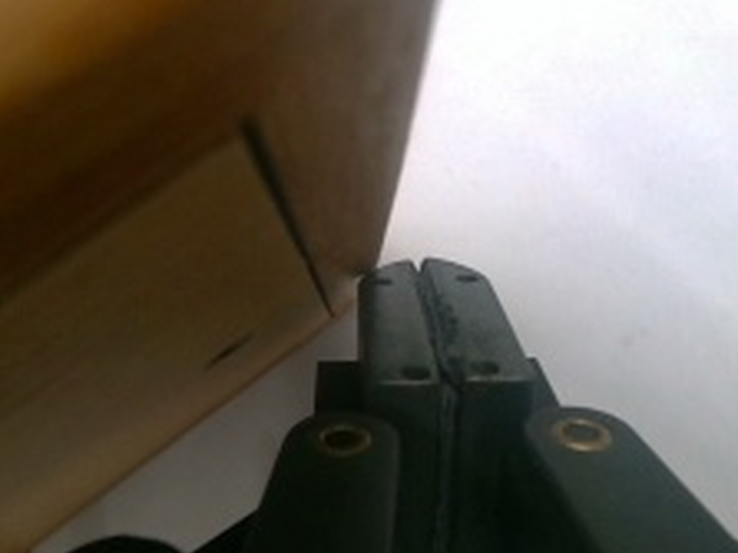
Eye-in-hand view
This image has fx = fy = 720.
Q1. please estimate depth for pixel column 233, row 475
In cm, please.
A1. 11.2

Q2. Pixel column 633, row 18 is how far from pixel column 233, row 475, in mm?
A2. 123

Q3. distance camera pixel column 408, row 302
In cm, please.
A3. 9.3

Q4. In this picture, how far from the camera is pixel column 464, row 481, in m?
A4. 0.079

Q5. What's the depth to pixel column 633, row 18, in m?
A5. 0.154

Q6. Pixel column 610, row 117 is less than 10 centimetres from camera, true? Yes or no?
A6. No.

